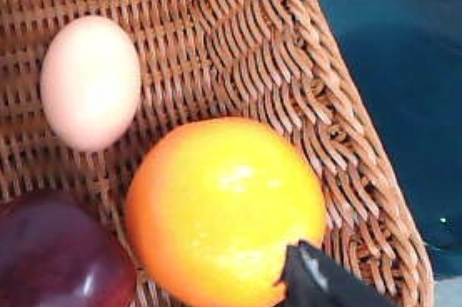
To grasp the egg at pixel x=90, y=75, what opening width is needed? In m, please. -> 0.042
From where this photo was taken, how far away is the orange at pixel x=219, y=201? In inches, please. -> 10.9
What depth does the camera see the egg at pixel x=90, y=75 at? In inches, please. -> 12.4
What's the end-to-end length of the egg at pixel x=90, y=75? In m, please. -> 0.059
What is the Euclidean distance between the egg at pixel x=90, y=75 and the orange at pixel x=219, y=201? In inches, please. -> 3.0
